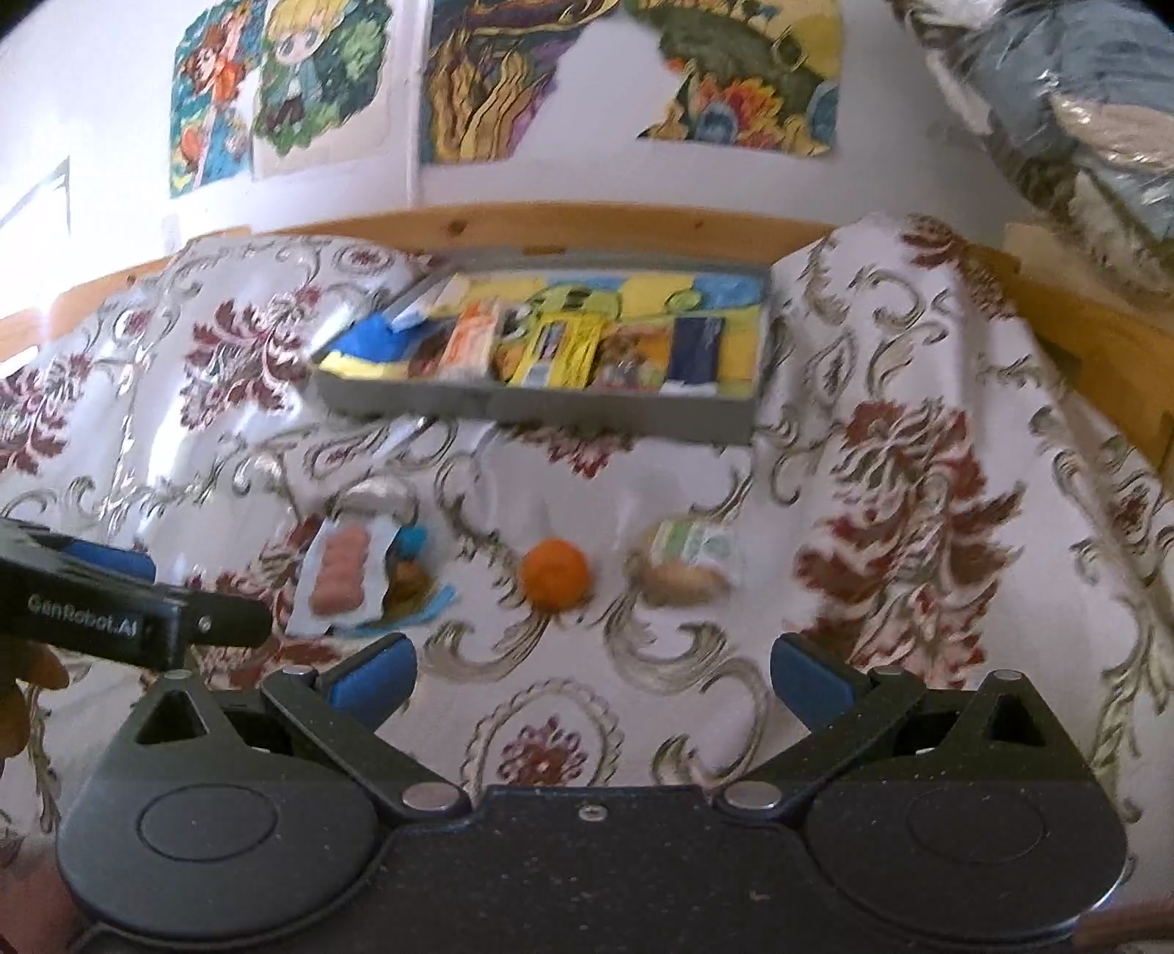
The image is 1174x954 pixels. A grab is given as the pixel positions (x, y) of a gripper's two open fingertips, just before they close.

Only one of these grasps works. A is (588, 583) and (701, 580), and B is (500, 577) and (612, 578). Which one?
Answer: B

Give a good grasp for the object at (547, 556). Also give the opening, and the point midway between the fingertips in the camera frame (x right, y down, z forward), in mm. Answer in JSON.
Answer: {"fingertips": [[502, 558], [616, 589]], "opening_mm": 70, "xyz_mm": [-20, 37, 297]}

